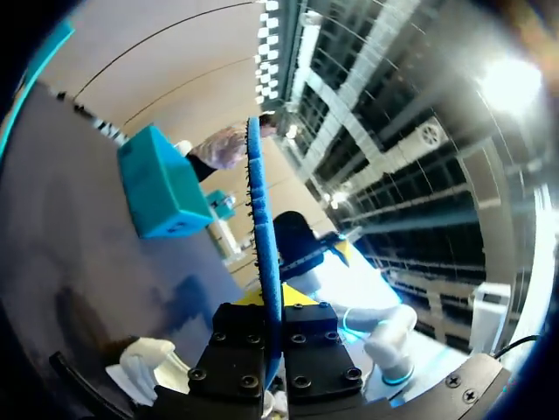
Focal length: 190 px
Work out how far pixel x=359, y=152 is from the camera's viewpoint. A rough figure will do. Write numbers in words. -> four hundred eighty-one centimetres
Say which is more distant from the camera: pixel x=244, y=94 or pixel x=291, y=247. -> pixel x=244, y=94
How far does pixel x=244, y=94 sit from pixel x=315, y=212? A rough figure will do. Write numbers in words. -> one hundred eighty-five centimetres
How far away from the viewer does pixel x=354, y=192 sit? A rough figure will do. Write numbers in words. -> five hundred eighty centimetres
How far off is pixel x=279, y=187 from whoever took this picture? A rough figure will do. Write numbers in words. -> two hundred fifty-eight centimetres
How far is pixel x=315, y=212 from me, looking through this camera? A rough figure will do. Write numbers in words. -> two hundred forty-five centimetres
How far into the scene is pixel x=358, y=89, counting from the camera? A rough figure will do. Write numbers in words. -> three hundred thirty-nine centimetres
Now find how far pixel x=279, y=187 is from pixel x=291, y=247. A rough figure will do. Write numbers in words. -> two hundred thirty-one centimetres
